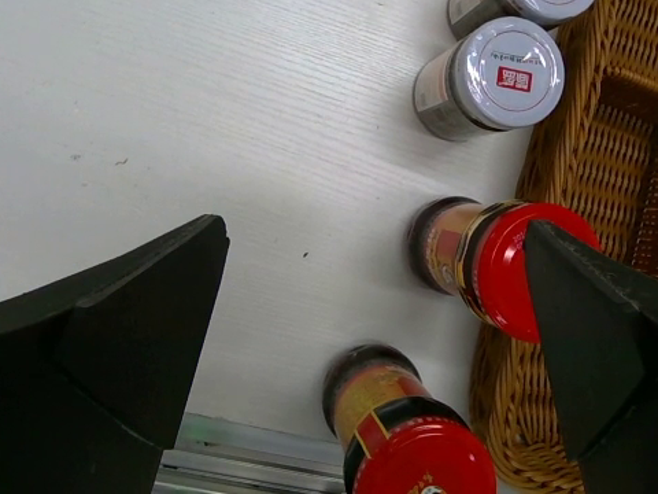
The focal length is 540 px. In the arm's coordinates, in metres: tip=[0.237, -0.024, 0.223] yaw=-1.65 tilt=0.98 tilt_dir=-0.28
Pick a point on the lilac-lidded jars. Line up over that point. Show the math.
Lilac-lidded jars: at (507, 73)
Where the gripper would land: (294, 215)
Offset right in the picture ≈ 0.103 m
Offset up in the picture ≈ 0.077 m
Picture right, in the arm's axes = (cos(yaw), sin(yaw)) = (cos(-1.65), sin(-1.65)) = (-0.079, -0.997)
Picture up, in the arm's axes = (-sin(yaw), cos(yaw)) = (0.997, -0.079)
Move = offset right × picture right + offset up × picture up = 0.103 × (-0.079, -0.997) + 0.077 × (0.997, -0.079) = (0.069, -0.109) m
Target = tip + move = (0.237, -0.024) + (0.069, -0.109) = (0.306, -0.133) m
Length of the move = √(0.069² + (-0.109)²) = 0.129 m
Lined up to begin with (within 0.02 m)? 0.129 ≥ 0.02, so no
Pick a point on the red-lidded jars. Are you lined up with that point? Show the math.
Red-lidded jars: at (414, 453)
Where the gripper would land: (294, 215)
Offset right in the picture ≈ 0.039 m
Offset up in the picture ≈ -0.101 m
Picture right, in the arm's axes = (cos(yaw), sin(yaw)) = (cos(-1.65), sin(-1.65)) = (-0.079, -0.997)
Picture up, in the arm's axes = (-sin(yaw), cos(yaw)) = (0.997, -0.079)
Move = offset right × picture right + offset up × picture up = 0.039 × (-0.079, -0.997) + (-0.101) × (0.997, -0.079) = (-0.104, -0.031) m
Target = tip + move = (0.237, -0.024) + (-0.104, -0.031) = (0.133, -0.055) m
Length of the move = √((-0.104)² + (-0.031)²) = 0.109 m
Lined up (within 0.02 m)? 0.109 ≥ 0.02, so no
